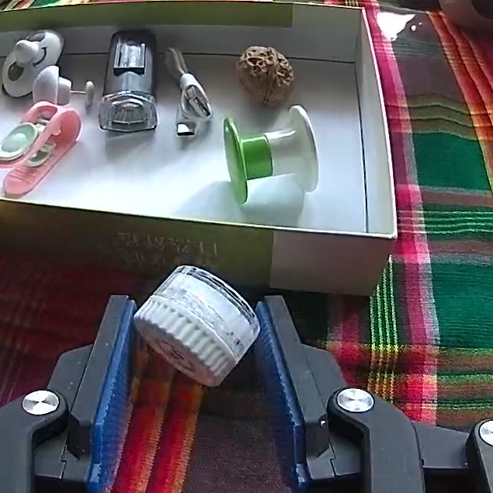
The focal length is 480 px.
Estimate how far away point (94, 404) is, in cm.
7.8
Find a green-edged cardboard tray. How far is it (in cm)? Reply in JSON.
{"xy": [257, 249], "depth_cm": 14.7}
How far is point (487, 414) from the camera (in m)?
0.121
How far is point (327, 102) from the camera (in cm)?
22.6
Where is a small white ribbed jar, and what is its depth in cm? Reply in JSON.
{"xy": [198, 333], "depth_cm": 10.3}
